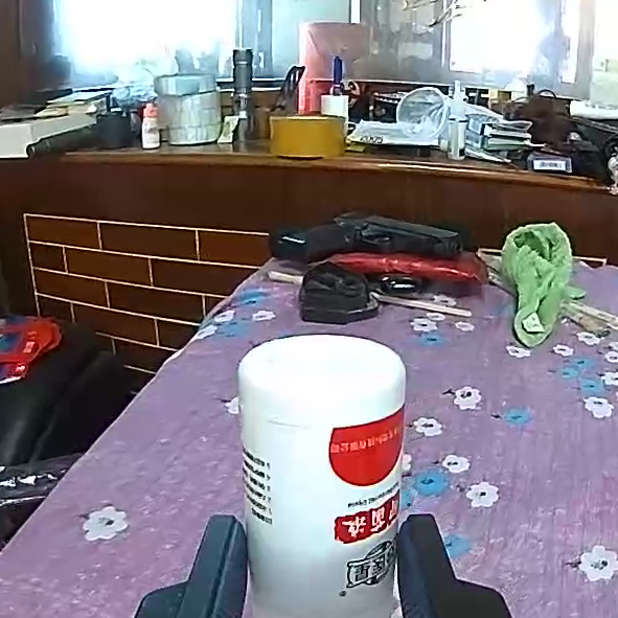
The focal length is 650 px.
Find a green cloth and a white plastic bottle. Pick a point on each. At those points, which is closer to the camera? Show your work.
Green cloth: pixel (538, 249), depth ~ 59.1 cm
White plastic bottle: pixel (317, 401), depth ~ 10.1 cm
Depths: 10.1 < 59.1
Closer to the camera: white plastic bottle
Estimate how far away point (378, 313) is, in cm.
56.5
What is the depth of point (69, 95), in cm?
106.7
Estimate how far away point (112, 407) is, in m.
1.072
